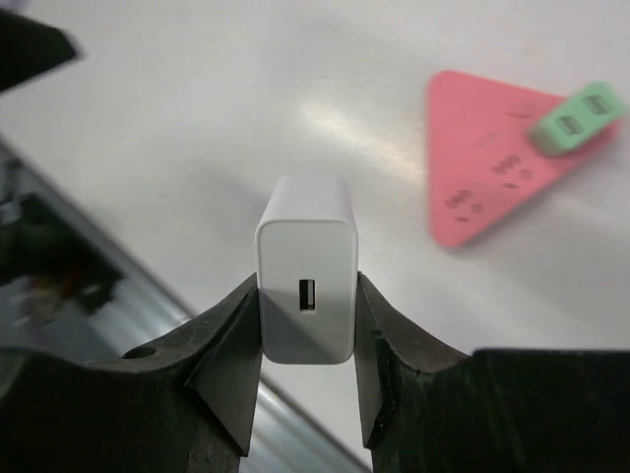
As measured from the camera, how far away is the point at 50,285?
499mm

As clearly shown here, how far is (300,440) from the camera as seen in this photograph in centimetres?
36.7

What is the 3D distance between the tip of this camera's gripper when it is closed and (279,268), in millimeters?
30

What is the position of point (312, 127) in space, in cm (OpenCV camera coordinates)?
(-1.0, -10.5, 37.9)

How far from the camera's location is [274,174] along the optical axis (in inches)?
15.44

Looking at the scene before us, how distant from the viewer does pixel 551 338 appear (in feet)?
0.98

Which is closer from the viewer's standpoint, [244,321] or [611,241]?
[244,321]

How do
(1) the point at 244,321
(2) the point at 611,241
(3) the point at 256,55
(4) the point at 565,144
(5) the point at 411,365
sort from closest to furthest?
1. (5) the point at 411,365
2. (1) the point at 244,321
3. (4) the point at 565,144
4. (2) the point at 611,241
5. (3) the point at 256,55

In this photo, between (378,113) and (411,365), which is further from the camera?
(378,113)

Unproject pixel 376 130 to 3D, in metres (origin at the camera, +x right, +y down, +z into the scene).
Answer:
(0.049, -0.096, 0.356)

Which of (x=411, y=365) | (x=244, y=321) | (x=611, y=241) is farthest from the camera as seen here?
(x=611, y=241)

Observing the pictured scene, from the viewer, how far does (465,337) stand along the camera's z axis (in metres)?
0.32

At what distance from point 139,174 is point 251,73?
0.18 m

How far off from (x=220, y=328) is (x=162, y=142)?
41.3 centimetres

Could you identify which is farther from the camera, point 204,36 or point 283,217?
point 204,36

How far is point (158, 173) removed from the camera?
447 millimetres

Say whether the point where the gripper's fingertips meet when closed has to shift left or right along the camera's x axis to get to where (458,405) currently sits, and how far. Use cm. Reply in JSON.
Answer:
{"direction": "right", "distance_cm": 1.9}

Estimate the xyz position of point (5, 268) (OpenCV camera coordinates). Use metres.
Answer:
(-0.326, 0.035, 0.392)

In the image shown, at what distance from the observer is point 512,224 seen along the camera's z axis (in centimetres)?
31.1

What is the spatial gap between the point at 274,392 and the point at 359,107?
0.29m

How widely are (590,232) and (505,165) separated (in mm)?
86

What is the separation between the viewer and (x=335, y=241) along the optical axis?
0.384 ft

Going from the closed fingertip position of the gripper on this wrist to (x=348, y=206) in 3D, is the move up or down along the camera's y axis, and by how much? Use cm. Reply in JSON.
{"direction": "up", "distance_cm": 2.8}

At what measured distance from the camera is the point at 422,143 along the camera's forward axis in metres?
0.34

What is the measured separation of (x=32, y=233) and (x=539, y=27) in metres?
0.55

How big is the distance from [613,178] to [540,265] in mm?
83

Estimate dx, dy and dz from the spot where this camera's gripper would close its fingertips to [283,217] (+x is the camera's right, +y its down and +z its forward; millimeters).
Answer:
(-7, -24, -33)
